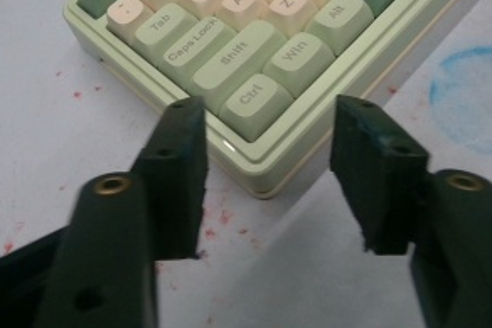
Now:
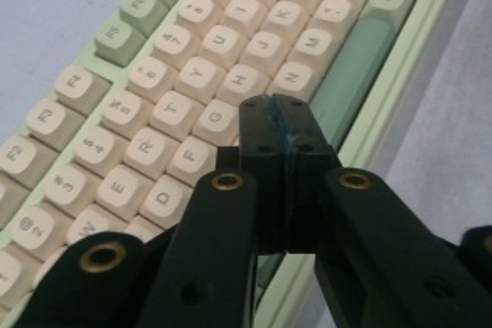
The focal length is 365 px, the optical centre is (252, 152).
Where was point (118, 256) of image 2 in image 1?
on the gripper
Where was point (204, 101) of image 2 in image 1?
out of view
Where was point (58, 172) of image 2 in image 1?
out of view
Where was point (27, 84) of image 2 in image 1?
out of view
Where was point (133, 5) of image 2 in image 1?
out of view
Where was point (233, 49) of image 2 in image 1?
out of view
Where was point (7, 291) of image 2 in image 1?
out of view
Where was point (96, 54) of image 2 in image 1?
out of view
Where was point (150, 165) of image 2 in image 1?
out of view
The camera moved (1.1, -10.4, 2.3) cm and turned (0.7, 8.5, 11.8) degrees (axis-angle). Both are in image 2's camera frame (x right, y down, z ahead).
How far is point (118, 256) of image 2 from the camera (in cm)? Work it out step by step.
Same point in image 1: it moves with the camera, so can't triangulate
Depth ~ 6.0 cm
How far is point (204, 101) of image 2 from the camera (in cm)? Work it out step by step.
Same point in image 1: out of view, so can't triangulate
Depth ~ 15.3 cm
